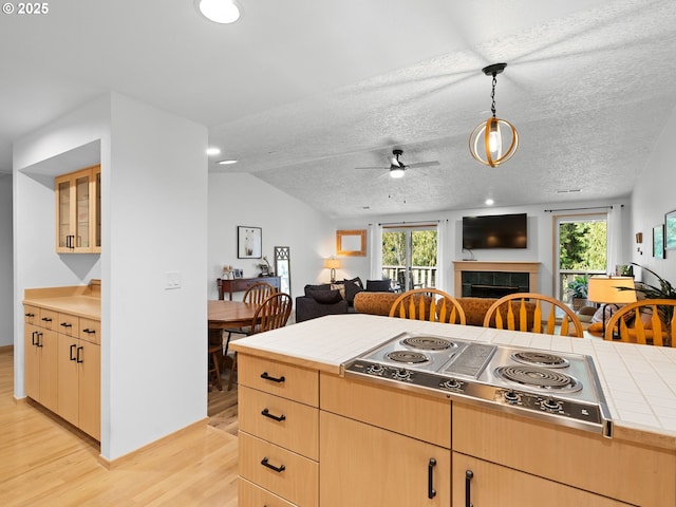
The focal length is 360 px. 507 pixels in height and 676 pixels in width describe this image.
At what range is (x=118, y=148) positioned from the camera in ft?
7.39

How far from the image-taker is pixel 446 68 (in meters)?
2.18

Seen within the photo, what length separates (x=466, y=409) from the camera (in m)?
1.04

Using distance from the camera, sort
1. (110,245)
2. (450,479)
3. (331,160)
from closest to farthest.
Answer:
(450,479) → (110,245) → (331,160)

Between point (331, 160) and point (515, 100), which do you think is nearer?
point (515, 100)

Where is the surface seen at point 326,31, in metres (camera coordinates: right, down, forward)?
(-0.05, -1.04, 1.68)

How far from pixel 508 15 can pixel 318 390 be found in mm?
1784

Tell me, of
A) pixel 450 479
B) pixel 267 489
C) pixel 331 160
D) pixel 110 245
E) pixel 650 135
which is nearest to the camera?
pixel 450 479

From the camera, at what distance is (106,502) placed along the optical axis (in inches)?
75.7

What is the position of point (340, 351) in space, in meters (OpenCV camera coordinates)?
(0.01, 0.39, 1.43)

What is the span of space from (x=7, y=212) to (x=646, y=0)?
258 inches

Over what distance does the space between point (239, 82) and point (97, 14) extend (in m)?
0.78

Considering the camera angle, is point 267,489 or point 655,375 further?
point 267,489

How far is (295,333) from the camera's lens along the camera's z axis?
68.4 inches

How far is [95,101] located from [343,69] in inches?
65.3

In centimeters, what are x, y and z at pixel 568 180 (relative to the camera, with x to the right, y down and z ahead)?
(375, -119, 581)

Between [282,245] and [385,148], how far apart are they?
12.3 feet

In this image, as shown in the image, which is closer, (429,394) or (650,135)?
(429,394)

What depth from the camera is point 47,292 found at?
3.29 m

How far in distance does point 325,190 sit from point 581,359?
6470mm

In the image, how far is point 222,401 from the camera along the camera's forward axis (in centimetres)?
320

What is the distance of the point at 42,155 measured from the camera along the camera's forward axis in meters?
2.83

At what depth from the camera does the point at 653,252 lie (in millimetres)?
4098
